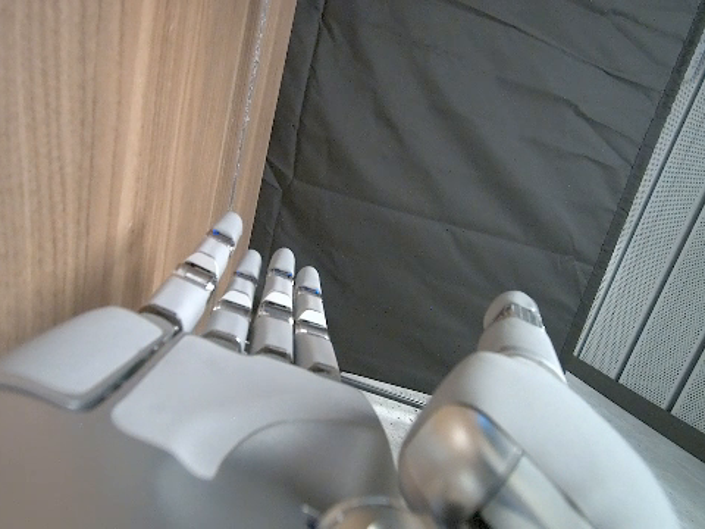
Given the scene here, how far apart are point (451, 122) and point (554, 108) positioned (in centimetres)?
23.7

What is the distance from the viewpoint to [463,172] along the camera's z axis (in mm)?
753

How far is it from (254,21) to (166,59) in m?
0.208

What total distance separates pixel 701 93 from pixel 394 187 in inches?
59.20

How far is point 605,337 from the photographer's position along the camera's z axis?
160.6 centimetres

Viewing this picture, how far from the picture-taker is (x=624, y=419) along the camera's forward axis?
146.3 centimetres

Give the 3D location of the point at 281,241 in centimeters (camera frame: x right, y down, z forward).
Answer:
(-15.5, -4.4, 68.6)

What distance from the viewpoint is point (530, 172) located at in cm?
79.3

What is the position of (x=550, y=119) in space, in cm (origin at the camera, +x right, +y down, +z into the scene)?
(42.2, -28.9, 77.9)

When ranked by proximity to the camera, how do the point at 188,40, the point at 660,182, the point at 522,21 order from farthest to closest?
the point at 660,182 → the point at 522,21 → the point at 188,40

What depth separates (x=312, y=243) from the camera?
2.305ft

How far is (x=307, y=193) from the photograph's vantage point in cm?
67.8

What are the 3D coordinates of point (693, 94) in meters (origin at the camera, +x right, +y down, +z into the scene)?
(1.306, -0.604, 1.465)

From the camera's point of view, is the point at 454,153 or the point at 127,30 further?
the point at 454,153

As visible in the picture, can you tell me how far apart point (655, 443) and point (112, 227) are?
1801 mm

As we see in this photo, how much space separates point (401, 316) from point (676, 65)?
786 mm

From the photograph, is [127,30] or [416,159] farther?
[416,159]

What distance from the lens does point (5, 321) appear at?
9.8 cm

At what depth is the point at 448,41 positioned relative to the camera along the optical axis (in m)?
0.691

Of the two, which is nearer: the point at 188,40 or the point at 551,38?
the point at 188,40

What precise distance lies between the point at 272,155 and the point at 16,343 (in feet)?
1.931

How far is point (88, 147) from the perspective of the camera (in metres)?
0.123

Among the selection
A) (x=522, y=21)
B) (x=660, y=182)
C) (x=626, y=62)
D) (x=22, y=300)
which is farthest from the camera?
(x=660, y=182)
